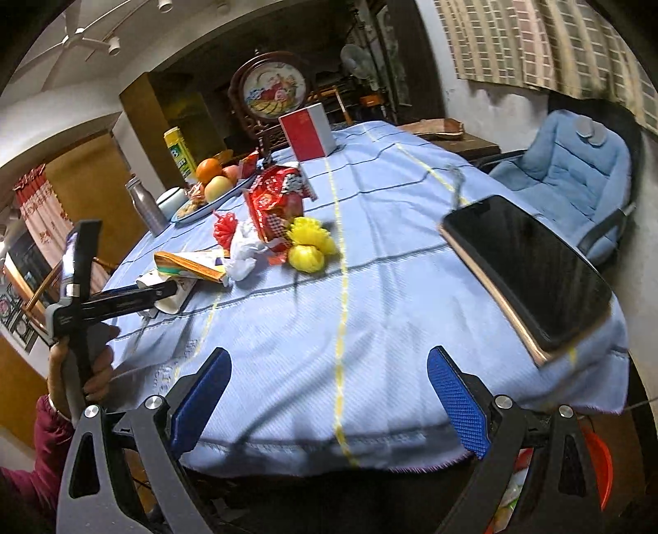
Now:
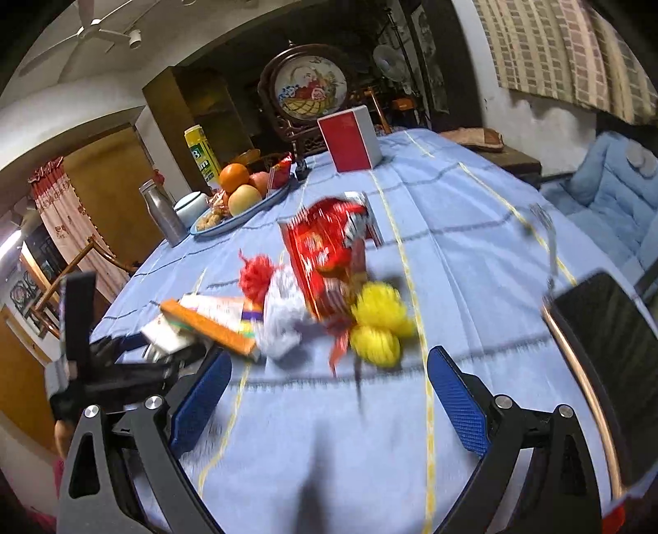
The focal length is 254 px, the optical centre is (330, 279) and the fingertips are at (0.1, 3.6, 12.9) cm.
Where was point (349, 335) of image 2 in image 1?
[287, 253]
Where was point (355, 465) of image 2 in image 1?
[289, 336]
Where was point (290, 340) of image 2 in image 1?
[248, 264]
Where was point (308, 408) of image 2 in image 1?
[260, 308]
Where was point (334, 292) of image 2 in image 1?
[275, 223]
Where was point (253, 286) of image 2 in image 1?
[223, 234]
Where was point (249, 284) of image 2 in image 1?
[220, 233]
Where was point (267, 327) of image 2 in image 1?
[232, 258]
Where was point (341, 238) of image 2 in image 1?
[281, 190]
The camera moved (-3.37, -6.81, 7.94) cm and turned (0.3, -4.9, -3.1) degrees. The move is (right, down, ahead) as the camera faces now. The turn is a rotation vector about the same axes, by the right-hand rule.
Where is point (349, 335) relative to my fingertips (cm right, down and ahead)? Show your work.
Same point in image 1: (287, 253)
Lens distortion: small
Without the rotation = (287, 253) rotated by (-0.3, 4.9, 3.1) degrees = (310, 253)
Disparity in y = 253 - 335 = -82 px
Pixels from centre = 253 - 279 = -26 px
Depth = (focal length * move down - pixels from centre * move ahead) / disparity = (254 * (-6.81) - (-26) * 7.94) / (-82) = (-1729.74 - (-206.44)) / (-82) = -1523.3 / (-82) = 18.6 cm
Right of the camera = (x - centre x) * depth / focal length = (349 - 330) * 18.6 / 254 = 1.4 cm
Down from the camera = (y - centre y) * depth / focal length = (335 - 279) * 18.6 / 254 = 4.1 cm
From the fingertips = (right, down, depth) - fingertips = (1.4, 4.1, 18.6) - (0.1, 3.6, 12.9) = (1.3, 0.5, 5.7) cm
Between the fingers? no
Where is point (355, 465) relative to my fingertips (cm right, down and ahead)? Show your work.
Same point in image 1: (289, 336)
Lens distortion: too large to triangulate
Depth by eye ≈ 12.5 cm
Right of the camera ≈ 1.5 cm
Down from the camera ≈ 11.5 cm
From the fingertips = (right, down, depth) - fingertips = (1.5, 11.5, 12.5) - (0.1, 3.6, 12.9) = (1.4, 7.9, -0.4) cm
Between the fingers? no
